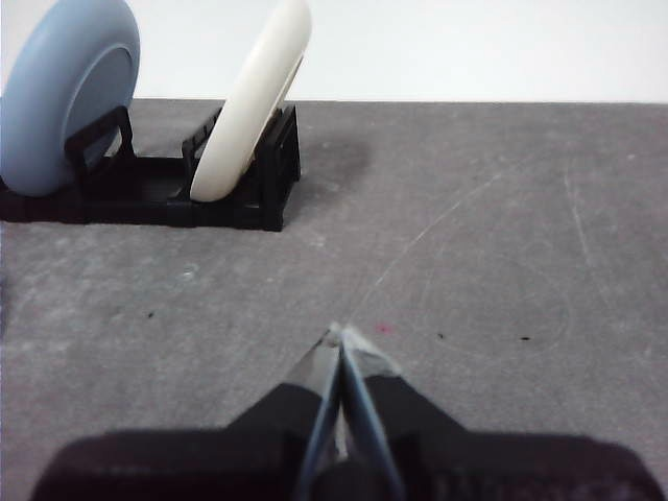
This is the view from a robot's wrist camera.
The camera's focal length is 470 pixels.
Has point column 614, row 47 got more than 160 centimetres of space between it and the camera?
no
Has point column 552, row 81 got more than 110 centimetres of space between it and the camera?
no
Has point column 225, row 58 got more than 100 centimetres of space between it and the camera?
no
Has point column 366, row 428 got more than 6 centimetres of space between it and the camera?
yes
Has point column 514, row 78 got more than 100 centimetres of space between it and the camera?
no
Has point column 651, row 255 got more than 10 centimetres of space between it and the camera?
yes
